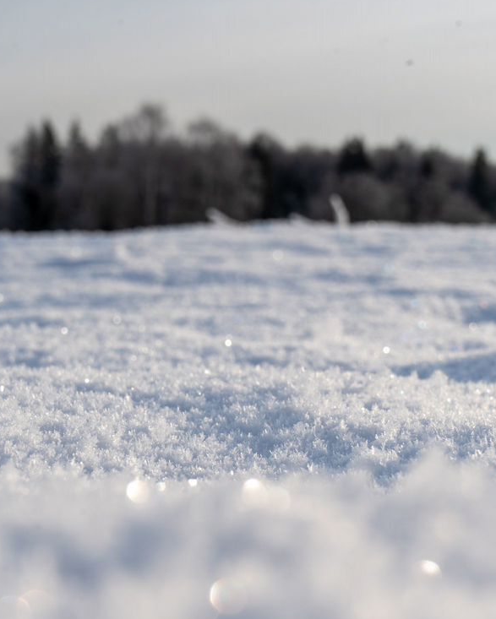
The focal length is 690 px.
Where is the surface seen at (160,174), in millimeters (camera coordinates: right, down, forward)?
(-4296, -6675, 34328)

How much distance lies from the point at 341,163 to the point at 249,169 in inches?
370

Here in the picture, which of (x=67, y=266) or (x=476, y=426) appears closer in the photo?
(x=476, y=426)

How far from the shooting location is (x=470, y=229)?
939 centimetres

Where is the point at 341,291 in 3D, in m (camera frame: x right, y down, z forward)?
(0.74, -0.14, 5.41)

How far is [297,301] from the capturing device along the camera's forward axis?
499 cm

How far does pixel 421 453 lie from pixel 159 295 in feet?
12.5

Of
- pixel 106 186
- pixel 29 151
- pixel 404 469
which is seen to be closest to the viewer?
pixel 404 469

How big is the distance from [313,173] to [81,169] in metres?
15.4

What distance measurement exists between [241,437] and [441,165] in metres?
50.4

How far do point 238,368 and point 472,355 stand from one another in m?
1.06

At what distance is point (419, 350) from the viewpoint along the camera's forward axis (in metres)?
3.24

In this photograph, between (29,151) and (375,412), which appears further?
(29,151)

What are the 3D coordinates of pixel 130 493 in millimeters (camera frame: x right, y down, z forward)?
(-240, 376, 1395)

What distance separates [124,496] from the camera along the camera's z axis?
138cm

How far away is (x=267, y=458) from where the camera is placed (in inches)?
65.2

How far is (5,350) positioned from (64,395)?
0.98m

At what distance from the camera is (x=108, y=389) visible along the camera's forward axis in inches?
88.0

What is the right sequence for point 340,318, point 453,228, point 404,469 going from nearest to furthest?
point 404,469 → point 340,318 → point 453,228

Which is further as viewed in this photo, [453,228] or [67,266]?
[453,228]

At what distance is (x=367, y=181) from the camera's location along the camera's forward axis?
40.1m

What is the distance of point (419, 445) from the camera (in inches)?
64.8

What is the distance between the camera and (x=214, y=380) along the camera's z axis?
2.35 m
